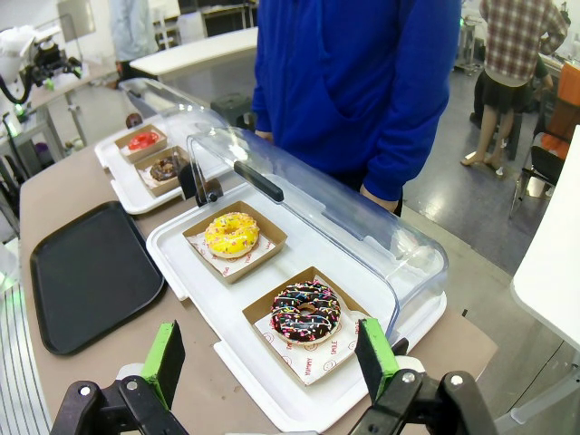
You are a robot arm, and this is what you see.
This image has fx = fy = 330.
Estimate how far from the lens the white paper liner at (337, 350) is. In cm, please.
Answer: 41.3 centimeters.
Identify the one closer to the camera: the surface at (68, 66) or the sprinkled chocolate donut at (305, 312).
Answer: The sprinkled chocolate donut at (305, 312).
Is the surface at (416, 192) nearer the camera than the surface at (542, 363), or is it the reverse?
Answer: The surface at (542, 363).
